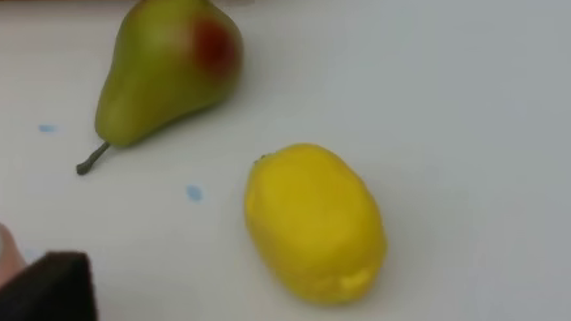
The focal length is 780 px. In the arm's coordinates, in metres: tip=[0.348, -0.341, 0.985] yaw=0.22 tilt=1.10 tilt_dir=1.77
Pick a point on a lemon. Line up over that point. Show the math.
Lemon: at (315, 222)
Where the gripper would land: below the image
Gap right in the image ~ -0.014 m
Gap up in the image ~ 0.133 m
Image right, in the arm's axes = (cos(yaw), sin(yaw)) = (cos(0.22), sin(0.22)) = (0.976, 0.218)
Image up, in the arm's axes = (-sin(yaw), cos(yaw)) = (-0.218, 0.976)
Move = gap right * image right + gap up * image up = -0.014 * (0.976, 0.218) + 0.133 * (-0.218, 0.976) = (-0.043, 0.127) m
New position = tip + move = (0.348, -0.341) + (-0.043, 0.127) = (0.305, -0.214) m
Distance to move = sqrt((-0.043)**2 + 0.127**2) = 0.134 m
Lined up already (within 0.02 m)? 0.134 >= 0.02, so no
